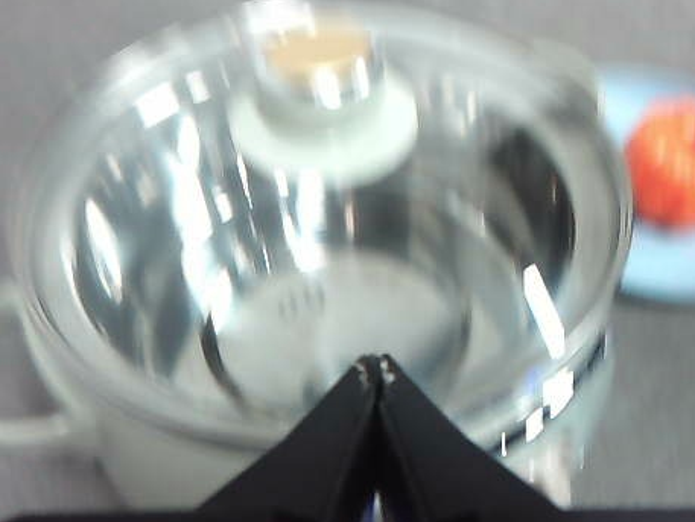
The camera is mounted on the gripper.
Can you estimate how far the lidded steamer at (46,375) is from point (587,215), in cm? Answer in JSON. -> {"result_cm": 21.2}
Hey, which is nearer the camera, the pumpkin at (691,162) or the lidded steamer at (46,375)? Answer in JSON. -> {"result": "lidded steamer"}
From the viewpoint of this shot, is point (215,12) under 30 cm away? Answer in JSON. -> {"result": false}
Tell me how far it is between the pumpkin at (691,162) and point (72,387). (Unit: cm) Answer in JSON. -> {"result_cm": 35.9}
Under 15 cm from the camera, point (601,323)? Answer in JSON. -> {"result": false}
